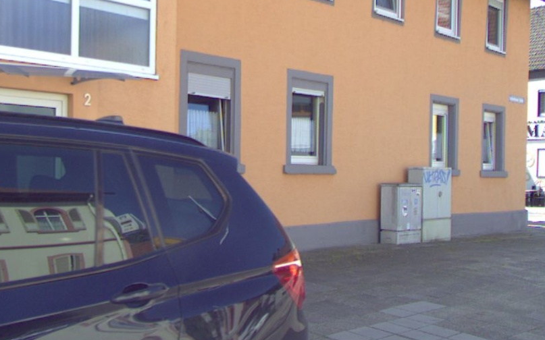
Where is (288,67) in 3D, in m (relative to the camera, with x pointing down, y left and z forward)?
(-1.60, -0.22, 11.02)

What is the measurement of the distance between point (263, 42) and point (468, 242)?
5644mm

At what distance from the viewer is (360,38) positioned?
12485mm

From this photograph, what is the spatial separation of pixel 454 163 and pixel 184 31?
26.9 feet

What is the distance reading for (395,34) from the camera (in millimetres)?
13379

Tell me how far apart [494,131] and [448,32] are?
11.6ft

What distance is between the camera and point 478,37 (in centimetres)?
1599

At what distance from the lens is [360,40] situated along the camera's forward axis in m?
12.5

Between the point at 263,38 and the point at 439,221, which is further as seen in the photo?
the point at 439,221

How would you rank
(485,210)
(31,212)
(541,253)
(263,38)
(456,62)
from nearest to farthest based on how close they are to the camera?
(31,212) → (263,38) → (541,253) → (456,62) → (485,210)

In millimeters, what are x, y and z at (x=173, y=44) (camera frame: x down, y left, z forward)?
(-1652, 1375, 9125)

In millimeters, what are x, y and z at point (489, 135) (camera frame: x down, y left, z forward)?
(-803, -5240, 17410)

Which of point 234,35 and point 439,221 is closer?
point 234,35

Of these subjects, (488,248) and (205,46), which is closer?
(205,46)

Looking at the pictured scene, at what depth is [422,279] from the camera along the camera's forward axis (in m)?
8.98

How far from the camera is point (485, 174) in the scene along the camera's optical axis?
16.4 metres

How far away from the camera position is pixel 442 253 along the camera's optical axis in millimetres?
11309

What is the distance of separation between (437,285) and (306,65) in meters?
4.32

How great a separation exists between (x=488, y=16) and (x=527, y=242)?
5304 mm

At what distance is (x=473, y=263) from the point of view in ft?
33.9

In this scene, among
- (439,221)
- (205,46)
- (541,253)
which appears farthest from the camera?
(439,221)

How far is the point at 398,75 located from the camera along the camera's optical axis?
531 inches

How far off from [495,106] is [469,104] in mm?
1294
